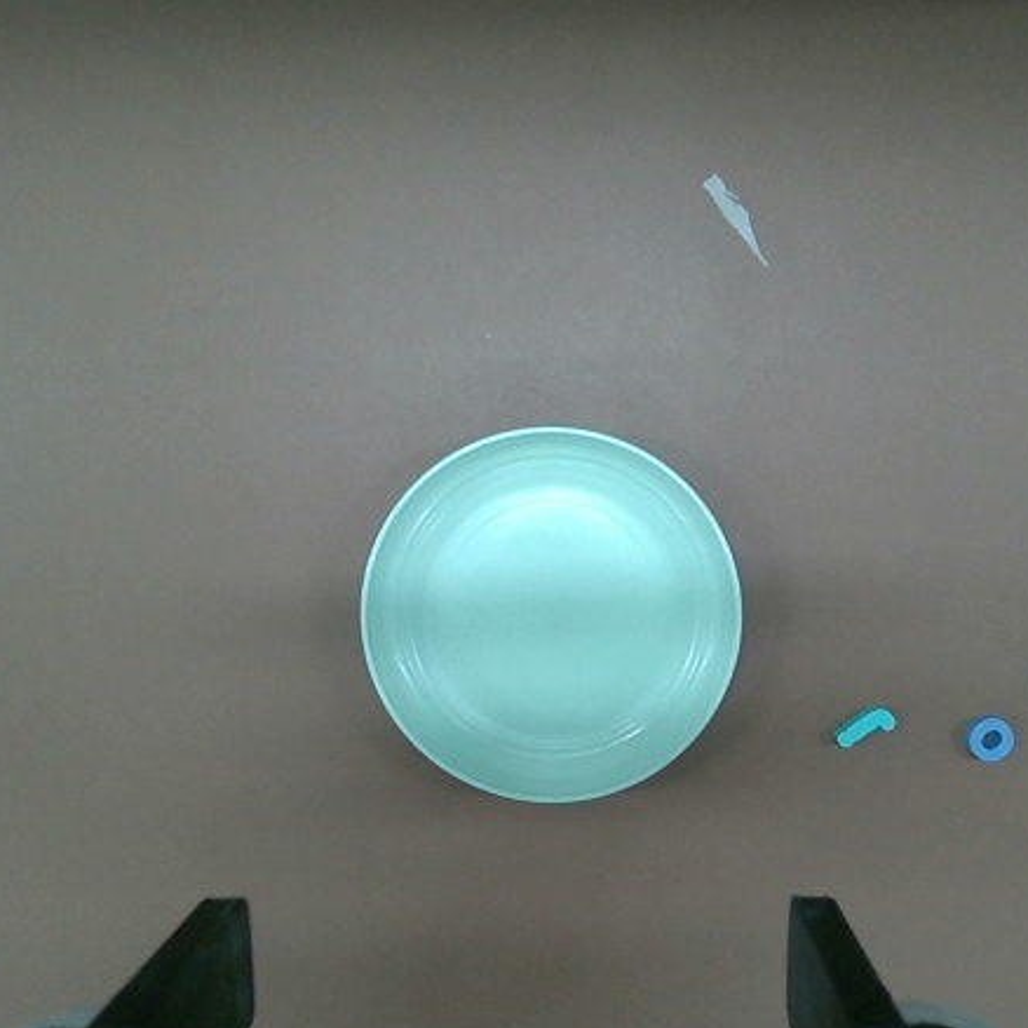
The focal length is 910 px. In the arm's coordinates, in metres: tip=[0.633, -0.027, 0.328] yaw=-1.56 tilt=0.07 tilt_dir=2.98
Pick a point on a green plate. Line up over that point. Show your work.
Green plate: pixel (552, 618)
Spot straight below the gripper: (568, 594)
Error right in the picture ~ -0.009 m
Error up in the picture ~ -0.013 m
Picture right, in the arm's axes = (cos(yaw), sin(yaw)) = (cos(-1.56), sin(-1.56)) = (0.011, -1.000)
Picture up, in the arm's axes = (-sin(yaw), cos(yaw)) = (1.000, 0.011)
Move = error right * picture right + error up * picture up = -0.009 * (0.011, -1.000) + (-0.013) * (1.000, 0.011) = (-0.013, 0.009) m
Goal = tip + move = (0.633, -0.027) + (-0.013, 0.009) = (0.620, -0.018) m
Distance to move = sqrt((-0.013)**2 + 0.009**2) = 0.016 m
Already lined up (within 0.02 m)? 0.016 < 0.02, so yes
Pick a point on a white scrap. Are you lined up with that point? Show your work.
White scrap: pixel (738, 217)
Spot straight below the gripper: (568, 594)
Error right in the picture ~ 0.092 m
Error up in the picture ~ 0.196 m
Picture right, in the arm's axes = (cos(yaw), sin(yaw)) = (cos(-1.56), sin(-1.56)) = (0.011, -1.000)
Picture up, in the arm's axes = (-sin(yaw), cos(yaw)) = (1.000, 0.011)
Move = error right * picture right + error up * picture up = 0.092 * (0.011, -1.000) + 0.196 * (1.000, 0.011) = (0.197, -0.090) m
Goal = tip + move = (0.633, -0.027) + (0.197, -0.090) = (0.830, -0.117) m
Distance to move = sqrt(0.197**2 + (-0.090)**2) = 0.217 m
Lined up (within 0.02 m)? 0.217 >= 0.02, so no
